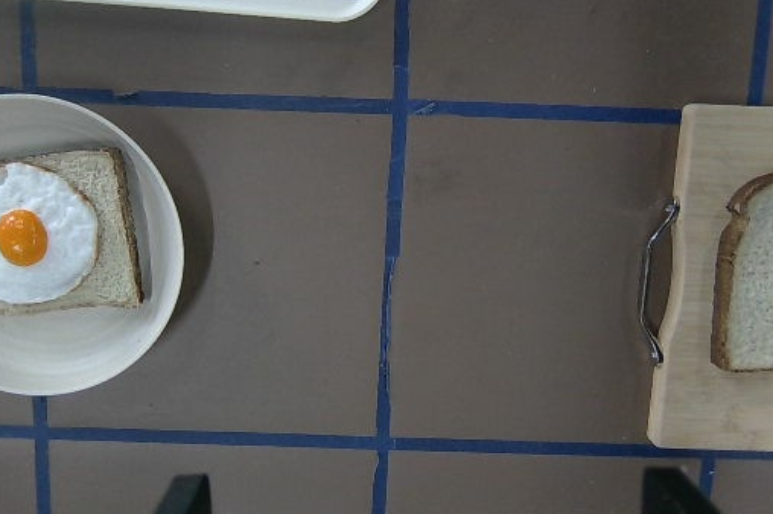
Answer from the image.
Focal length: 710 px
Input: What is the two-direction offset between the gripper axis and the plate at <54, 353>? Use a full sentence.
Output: The alignment correction needed for the plate at <54, 353> in the tool frame is 231 mm left and 62 mm down.
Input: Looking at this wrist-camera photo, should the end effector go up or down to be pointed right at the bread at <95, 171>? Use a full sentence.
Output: Pointing the TCP at the bread at <95, 171> means moving it in the image up.
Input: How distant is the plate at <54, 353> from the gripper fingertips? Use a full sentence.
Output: The distance from the fingertips to the plate at <54, 353> is 401 mm.
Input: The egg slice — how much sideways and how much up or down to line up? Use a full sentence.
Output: Getting the TCP in line with the egg slice takes 233 mm left and 30 mm up.
